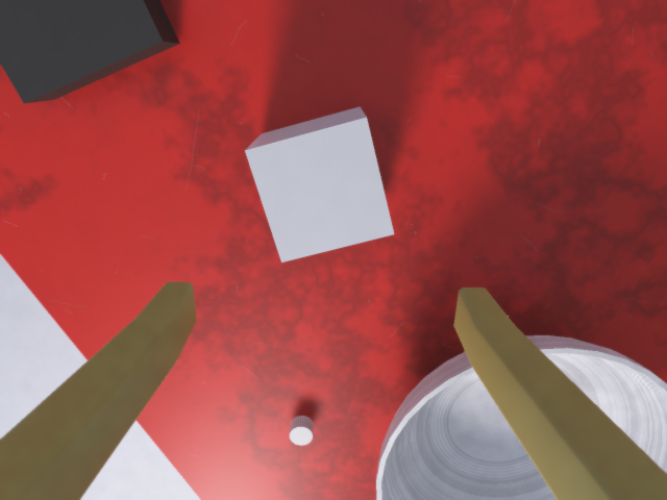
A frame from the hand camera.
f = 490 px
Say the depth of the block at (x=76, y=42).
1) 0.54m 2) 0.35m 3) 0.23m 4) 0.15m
3
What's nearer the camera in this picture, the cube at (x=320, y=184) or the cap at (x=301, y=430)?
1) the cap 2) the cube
2
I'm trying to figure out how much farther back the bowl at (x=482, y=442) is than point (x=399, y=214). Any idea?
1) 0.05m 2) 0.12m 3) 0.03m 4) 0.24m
1
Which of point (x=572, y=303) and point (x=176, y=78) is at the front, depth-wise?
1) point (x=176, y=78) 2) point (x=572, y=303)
1
